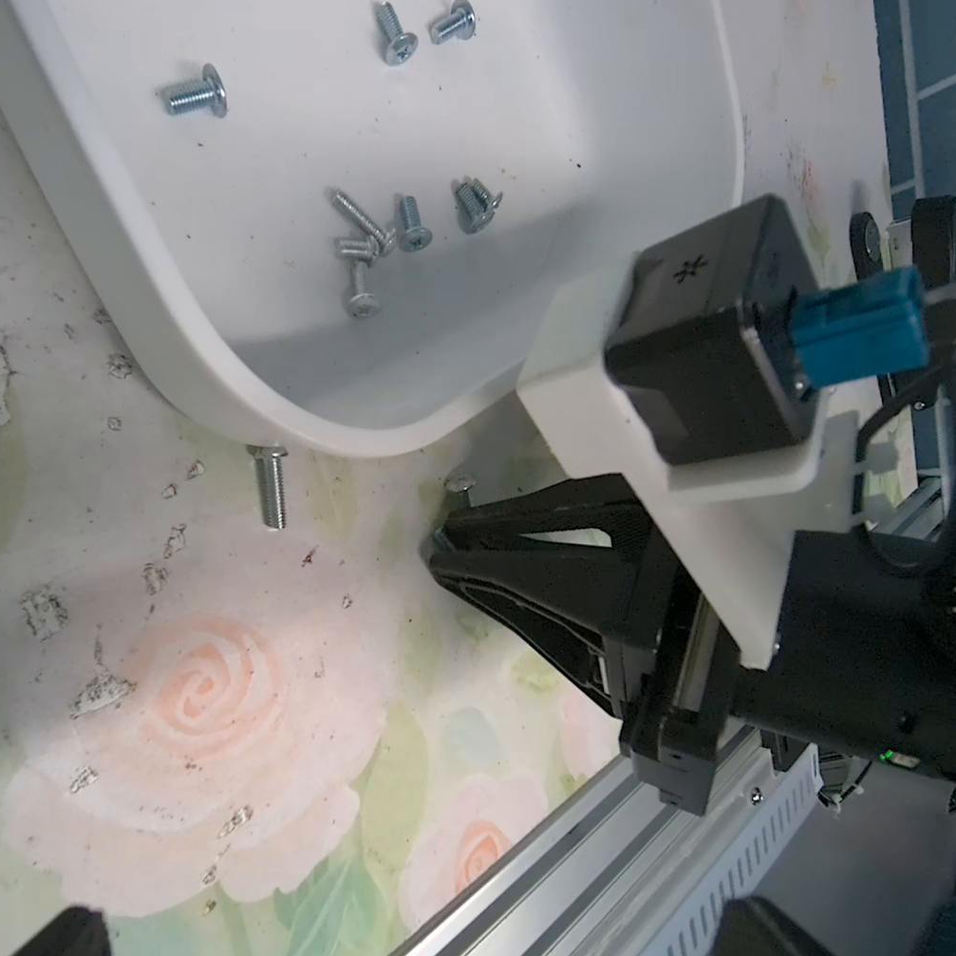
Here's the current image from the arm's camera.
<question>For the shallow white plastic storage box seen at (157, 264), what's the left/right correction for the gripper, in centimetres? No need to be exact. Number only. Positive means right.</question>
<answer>-5</answer>
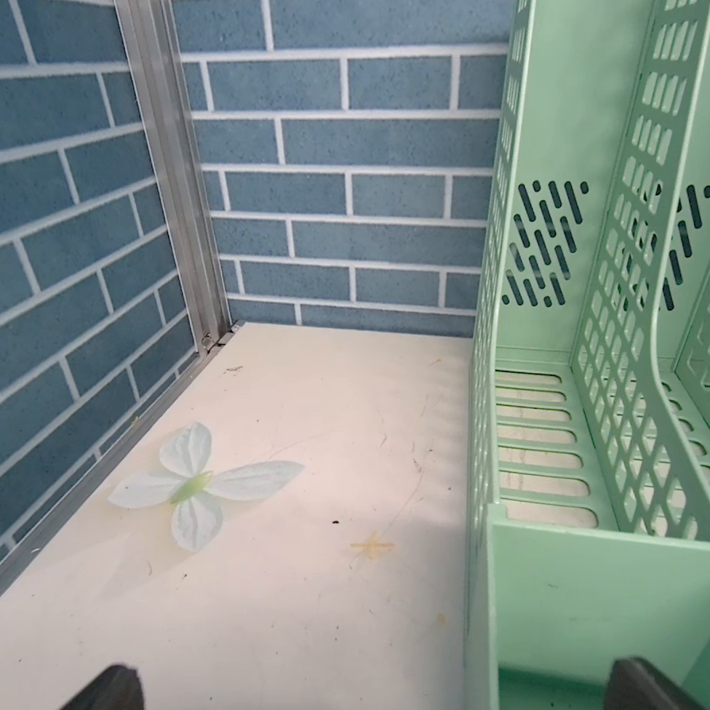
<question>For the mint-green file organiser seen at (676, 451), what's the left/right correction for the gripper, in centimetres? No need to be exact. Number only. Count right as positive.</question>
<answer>12</answer>
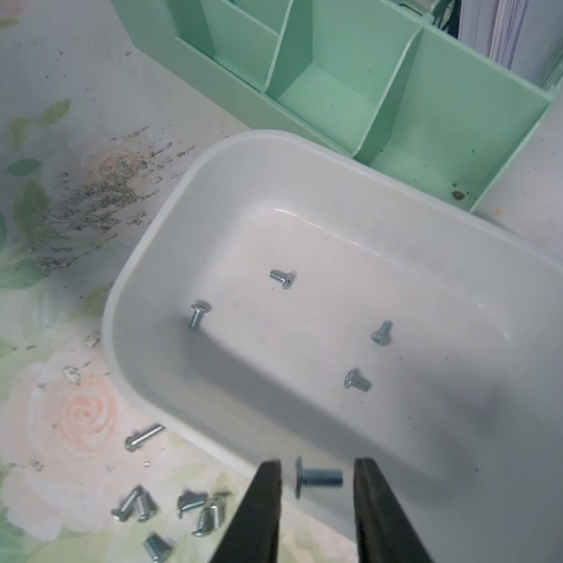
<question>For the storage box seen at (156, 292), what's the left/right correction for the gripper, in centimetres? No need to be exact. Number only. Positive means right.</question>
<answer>-9</answer>
